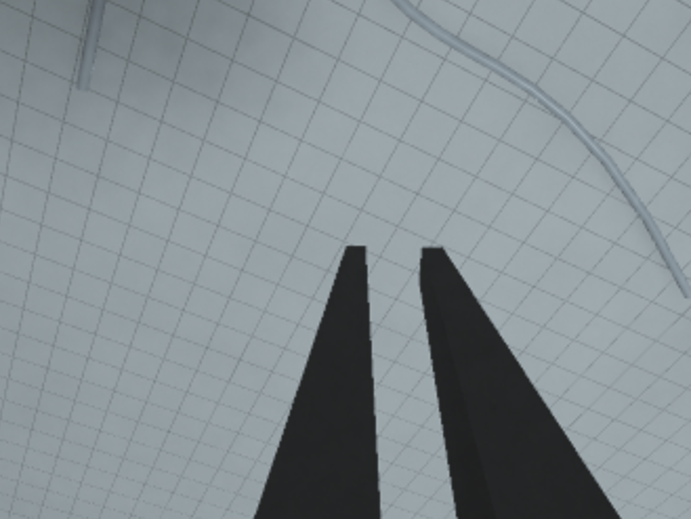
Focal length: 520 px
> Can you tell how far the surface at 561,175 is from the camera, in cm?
Maybe 21.8 cm.
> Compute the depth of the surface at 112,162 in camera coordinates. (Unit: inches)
It's roughly 9.0 in from the lens.
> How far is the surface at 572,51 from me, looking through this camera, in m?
That's 0.190 m.
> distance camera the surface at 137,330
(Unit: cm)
Roughly 28.1 cm from the viewpoint.
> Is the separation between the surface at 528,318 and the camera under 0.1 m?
No
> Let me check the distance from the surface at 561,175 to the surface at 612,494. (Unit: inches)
Close to 8.9 in.
